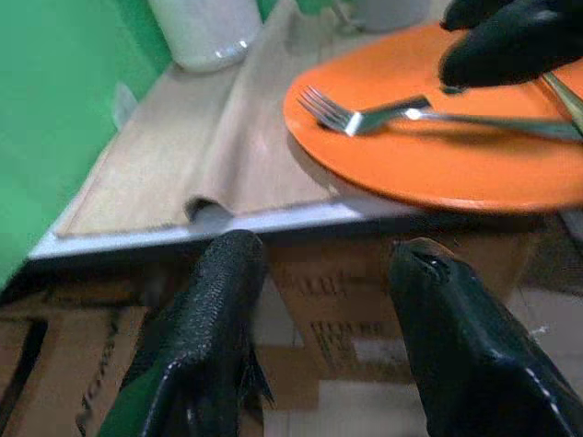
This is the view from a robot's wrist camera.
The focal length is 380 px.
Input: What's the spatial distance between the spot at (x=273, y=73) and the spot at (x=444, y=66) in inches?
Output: 8.8
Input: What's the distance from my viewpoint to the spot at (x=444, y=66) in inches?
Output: 5.7
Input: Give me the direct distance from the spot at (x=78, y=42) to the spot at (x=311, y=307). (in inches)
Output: 17.3
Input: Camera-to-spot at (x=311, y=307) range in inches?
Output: 22.7
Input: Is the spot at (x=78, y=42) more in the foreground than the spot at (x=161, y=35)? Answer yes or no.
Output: yes
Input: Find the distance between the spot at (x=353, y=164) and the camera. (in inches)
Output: 8.9
